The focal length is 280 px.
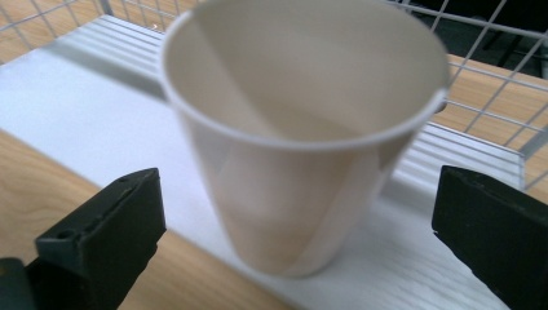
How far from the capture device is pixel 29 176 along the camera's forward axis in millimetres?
183

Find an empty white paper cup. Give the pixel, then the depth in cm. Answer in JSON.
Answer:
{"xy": [304, 149], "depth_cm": 4.9}

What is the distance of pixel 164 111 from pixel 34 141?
0.084m

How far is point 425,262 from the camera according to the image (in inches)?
5.53

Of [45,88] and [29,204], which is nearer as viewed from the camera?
[29,204]

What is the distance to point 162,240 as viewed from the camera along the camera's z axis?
0.523ft

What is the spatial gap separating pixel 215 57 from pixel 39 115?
183 millimetres

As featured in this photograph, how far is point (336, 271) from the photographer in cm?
13.7

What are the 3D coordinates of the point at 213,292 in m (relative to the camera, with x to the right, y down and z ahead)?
(-0.030, 0.070, 0.144)

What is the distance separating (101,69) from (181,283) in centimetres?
18.7

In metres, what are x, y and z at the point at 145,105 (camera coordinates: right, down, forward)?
(-0.093, -0.037, 0.204)

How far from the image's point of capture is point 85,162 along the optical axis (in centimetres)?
17.2

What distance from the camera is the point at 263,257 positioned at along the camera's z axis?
0.361 ft

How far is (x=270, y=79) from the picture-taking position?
0.108 meters

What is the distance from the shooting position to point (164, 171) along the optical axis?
169 mm

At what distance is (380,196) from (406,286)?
0.048 metres

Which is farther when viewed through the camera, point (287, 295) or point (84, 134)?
point (84, 134)

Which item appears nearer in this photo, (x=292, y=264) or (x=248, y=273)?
(x=292, y=264)
